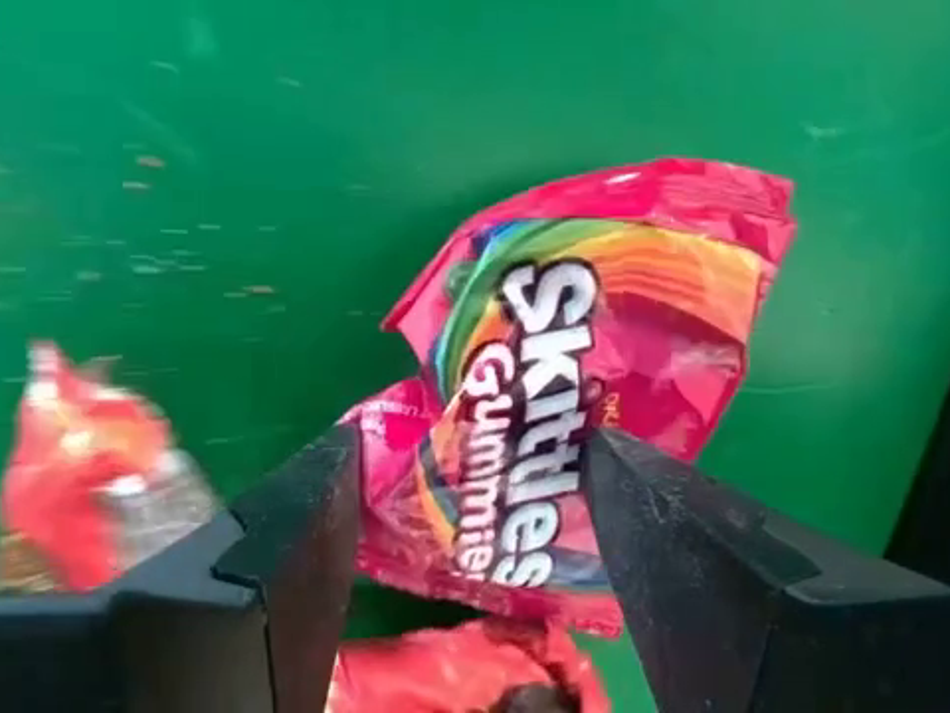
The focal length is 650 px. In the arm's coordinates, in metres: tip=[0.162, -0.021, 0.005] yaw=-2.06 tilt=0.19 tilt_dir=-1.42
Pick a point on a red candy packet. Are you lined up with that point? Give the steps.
Red candy packet: pixel (576, 313)
Going straight down, the gripper lands at: (495, 462)
Error right in the image ~ 0.011 m
Error up in the image ~ 0.026 m
Image right, in the arm's axes = (cos(yaw), sin(yaw)) = (cos(-2.06), sin(-2.06)) = (-0.470, -0.883)
Image up, in the arm's axes = (-sin(yaw), cos(yaw)) = (0.883, -0.470)
Move = error right * image right + error up * image up = 0.011 * (-0.470, -0.883) + 0.026 * (0.883, -0.470) = (0.018, -0.022) m
Goal = tip + move = (0.162, -0.021) + (0.018, -0.022) = (0.180, -0.043) m
Length of the move = sqrt(0.018**2 + (-0.022)**2) = 0.028 m
Lined up (within 0.02 m)? 0.028 >= 0.02, so no
